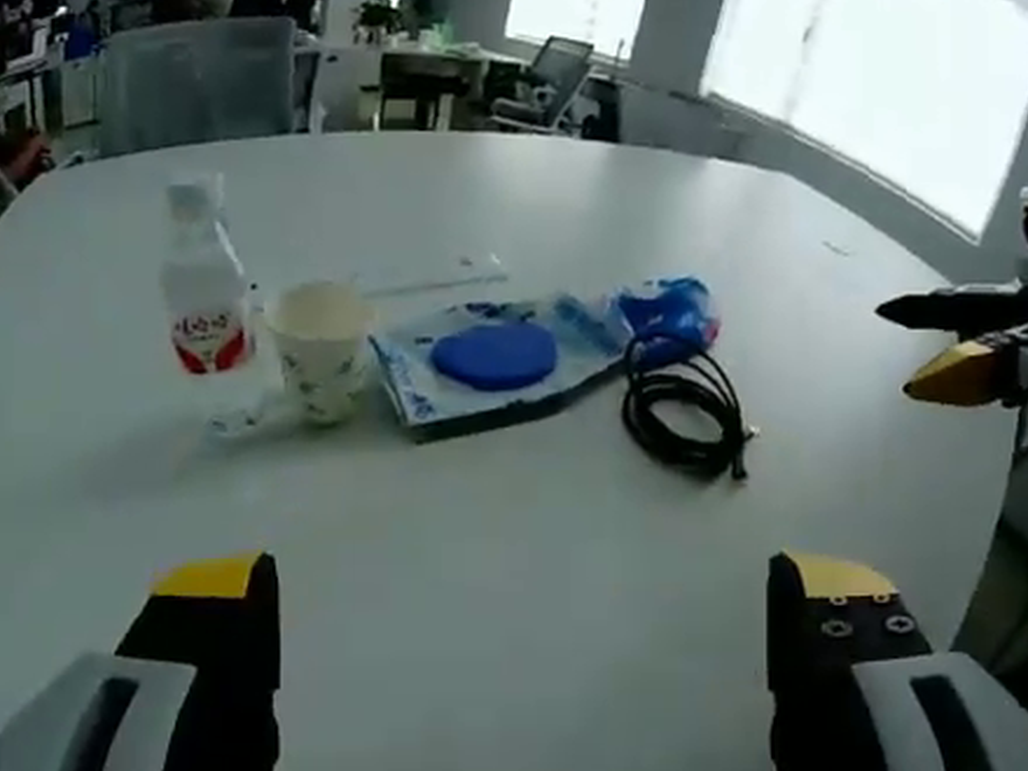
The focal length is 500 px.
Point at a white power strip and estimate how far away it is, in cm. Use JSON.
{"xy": [435, 283], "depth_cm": 48.3}
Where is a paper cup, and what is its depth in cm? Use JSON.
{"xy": [316, 349], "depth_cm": 30.0}
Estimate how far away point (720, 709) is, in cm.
20.5
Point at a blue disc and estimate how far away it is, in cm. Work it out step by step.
Position in the image: (496, 360)
Opposite edges: (436, 366), (556, 347)
Size in pixels = sqrt((556 - 436)**2 + (366 - 347)**2) = 121 px
Real size ~ 10.1 cm
Distance = focal length * real size / size in pixels = 500 * 10.1 / 121 = 41.7 cm
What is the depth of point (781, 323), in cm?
54.4
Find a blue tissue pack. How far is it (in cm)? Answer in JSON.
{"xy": [669, 309], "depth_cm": 47.5}
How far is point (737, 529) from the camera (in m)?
0.311
